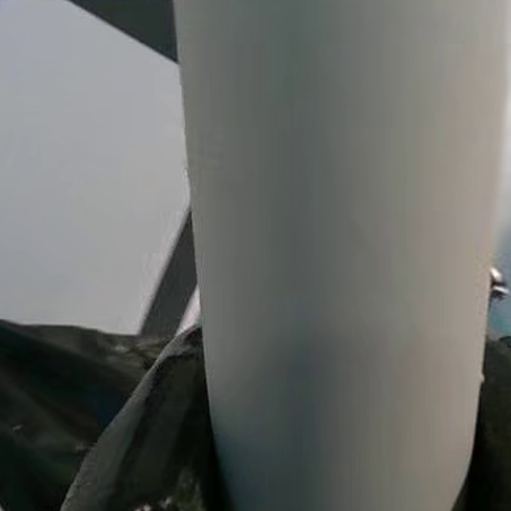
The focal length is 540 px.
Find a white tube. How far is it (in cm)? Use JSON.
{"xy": [346, 80], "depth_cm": 5.3}
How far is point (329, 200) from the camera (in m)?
0.054
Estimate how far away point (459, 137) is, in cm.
5.6
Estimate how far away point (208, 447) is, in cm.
6.4
